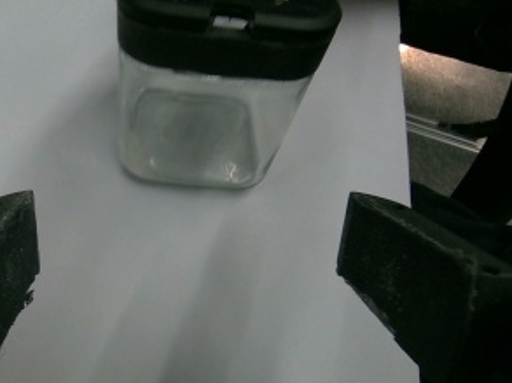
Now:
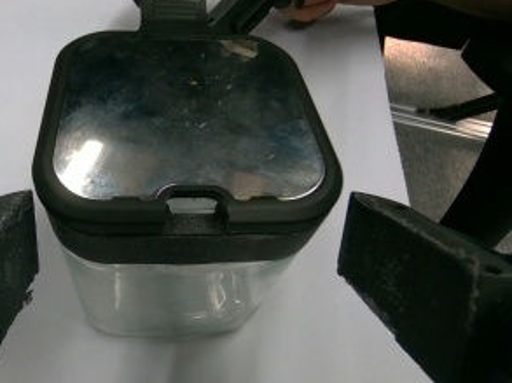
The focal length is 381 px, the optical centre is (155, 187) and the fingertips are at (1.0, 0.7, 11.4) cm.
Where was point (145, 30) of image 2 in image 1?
out of view
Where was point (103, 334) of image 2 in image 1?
[129, 176]
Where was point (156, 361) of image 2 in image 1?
[174, 208]
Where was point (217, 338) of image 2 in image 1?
[231, 196]
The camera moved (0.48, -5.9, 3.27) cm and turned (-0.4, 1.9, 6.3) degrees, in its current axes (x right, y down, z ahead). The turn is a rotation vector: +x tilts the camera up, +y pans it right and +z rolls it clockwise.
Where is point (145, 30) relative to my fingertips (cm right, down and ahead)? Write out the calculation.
Same point in image 1: out of view, so can't triangulate
Depth ≈ 12.5 cm
Right of the camera = (x - centre x) × depth / focal length = (145 - 155) × 12.5 / 381 = -0.3 cm
Down from the camera = (y - centre y) × depth / focal length = (30 - 187) × 12.5 / 381 = -5.2 cm
Offset = (right, down, depth) - fingertips = (-0.3, -5.2, 12.5) - (1.0, 0.7, 11.4) = (-1.3, -5.9, 1.1) cm
Between the fingers? no
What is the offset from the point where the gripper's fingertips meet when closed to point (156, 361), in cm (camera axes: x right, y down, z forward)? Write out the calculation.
Same point in image 1: (174, 208)
Lens distortion: small
Without the rotation = (174, 208) rotated by (0.4, -1.9, -6.3) degrees = (163, 204)
Disparity in y = 204 - 361 = -157 px
Pixels from centre = 204 - 187 = 17 px
Depth = (focal length × move down - pixels from centre × move ahead) / disparity = (381 × (-5.9) - 17 × 3.27) / (-157) = (-2247.9 - 55.59) / (-157) = -2303.49 / (-157) = 14.7 cm
Right of the camera = (x - centre x) × depth / focal length = (156 - 155) × 14.7 / 381 = 0.0 cm
Down from the camera = (y - centre y) × depth / focal length = (361 - 187) × 14.7 / 381 = 6.7 cm
Offset = (right, down, depth) - fingertips = (0.0, 6.7, 14.7) - (1.0, 0.7, 11.4) = (-1.0, 6.0, 3.3) cm
Between the fingers? no
